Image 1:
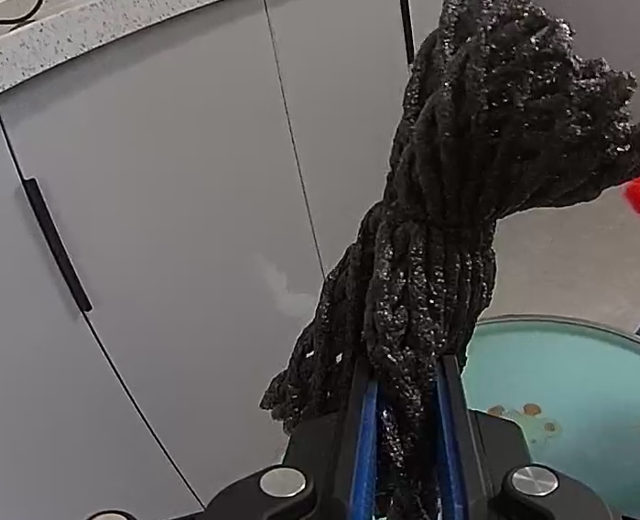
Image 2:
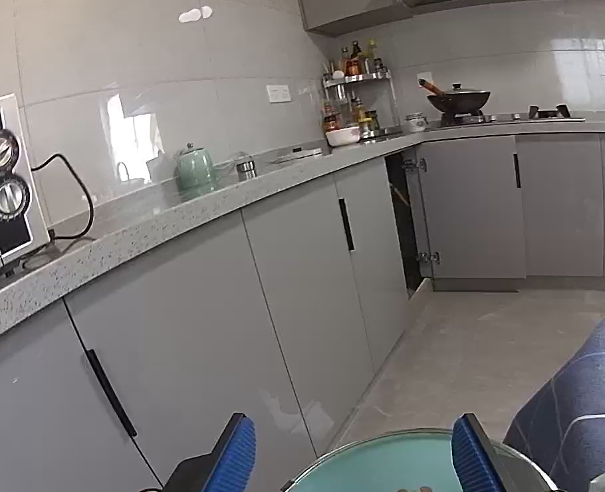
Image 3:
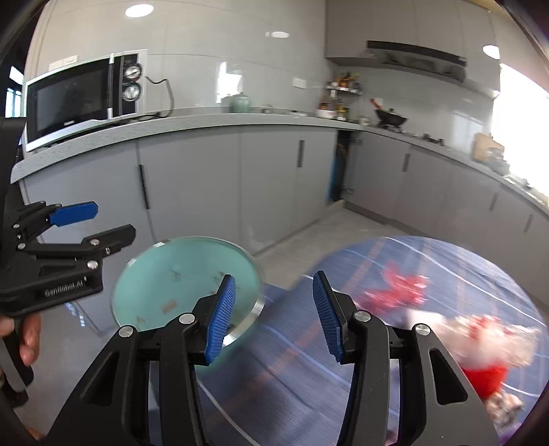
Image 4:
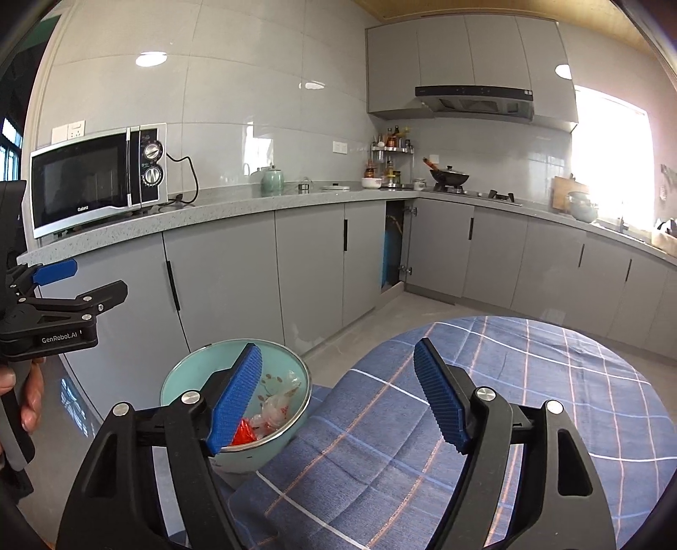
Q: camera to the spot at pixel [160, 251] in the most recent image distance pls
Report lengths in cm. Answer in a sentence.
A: The z-distance from the camera to the spot at pixel [160, 251] in the most recent image is 58 centimeters.
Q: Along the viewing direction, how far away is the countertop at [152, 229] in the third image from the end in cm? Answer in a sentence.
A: The distance between the lens and the countertop at [152, 229] in the third image from the end is 59 centimeters.
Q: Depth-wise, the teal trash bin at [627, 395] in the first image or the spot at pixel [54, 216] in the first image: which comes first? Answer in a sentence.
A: Between the teal trash bin at [627, 395] in the first image and the spot at pixel [54, 216] in the first image, the one that comes first in depth is the teal trash bin at [627, 395] in the first image.
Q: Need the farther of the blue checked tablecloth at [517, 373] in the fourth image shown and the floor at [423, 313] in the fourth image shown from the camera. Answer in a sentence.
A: When the blue checked tablecloth at [517, 373] in the fourth image shown and the floor at [423, 313] in the fourth image shown are compared by camera distance, the farther is the floor.
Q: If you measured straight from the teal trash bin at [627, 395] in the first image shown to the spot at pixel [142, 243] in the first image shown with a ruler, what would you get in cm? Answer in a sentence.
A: The teal trash bin at [627, 395] in the first image shown and the spot at pixel [142, 243] in the first image shown sit about 50 centimeters from each other.
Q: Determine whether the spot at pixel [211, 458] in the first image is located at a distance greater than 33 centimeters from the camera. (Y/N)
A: Y
